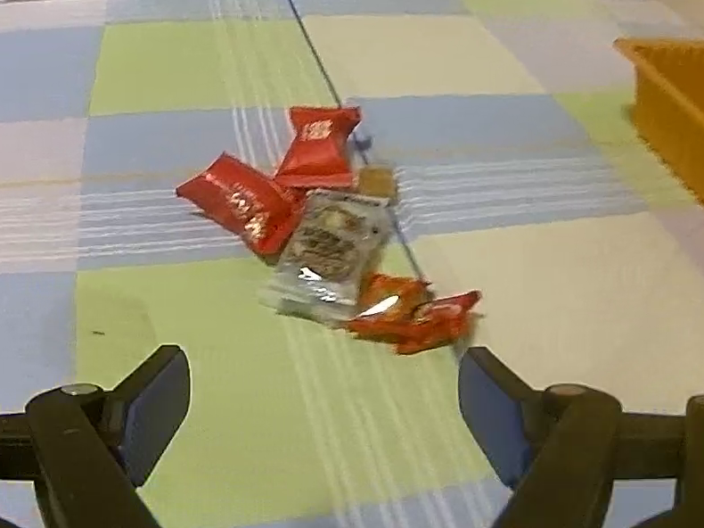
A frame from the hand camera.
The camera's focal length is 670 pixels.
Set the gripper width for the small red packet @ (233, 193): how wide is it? Probably around 3.5 centimeters.
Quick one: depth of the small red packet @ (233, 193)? Roughly 34.6 centimeters from the viewpoint.
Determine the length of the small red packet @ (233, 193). Somewhere around 5.7 centimeters.
